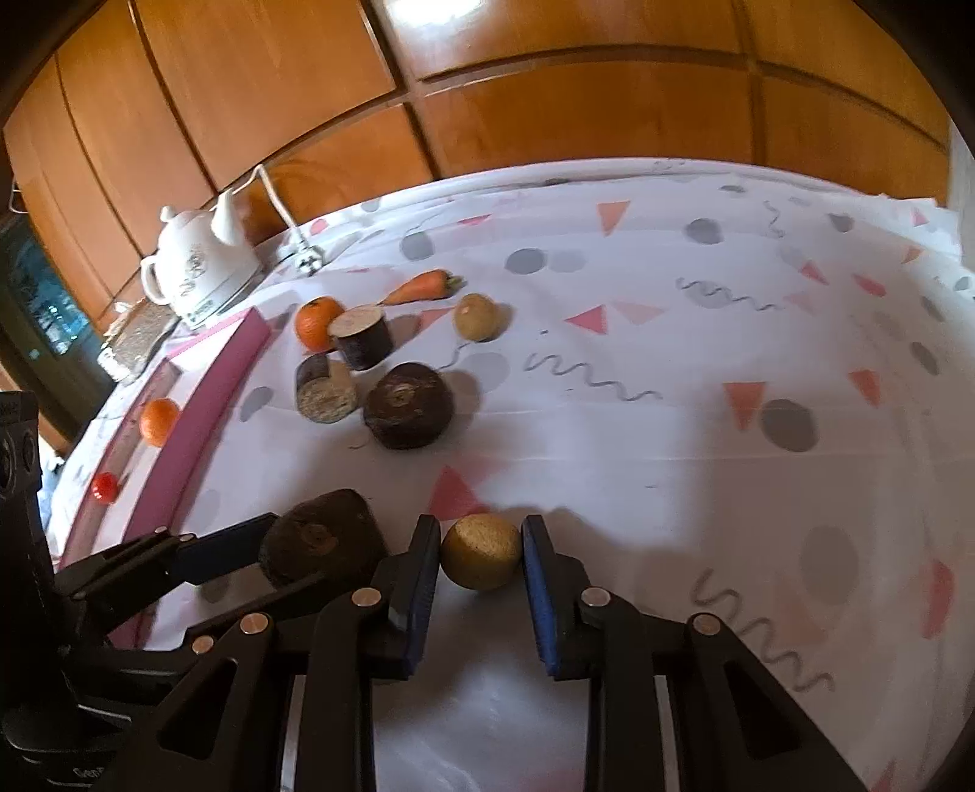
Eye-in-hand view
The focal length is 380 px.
Question: Planning a pinch grasp on the dark round fruit seen at (407, 410): how wide is it?
Answer: The physical width of the dark round fruit seen at (407, 410) comes out to 4.0 cm.

Question: In three-dimensional space, how far apart are the patterned cloth seen at (726, 381) and the dark round fruit seen at (407, 410)?
Answer: distance from the patterned cloth seen at (726, 381) to the dark round fruit seen at (407, 410) is roughly 14.6 cm

Question: Say how far the tan fruit seen at (482, 546) is from the carrot seen at (434, 284).
Answer: In the real scene, the tan fruit seen at (482, 546) and the carrot seen at (434, 284) are separated by 18.9 cm, point to point.

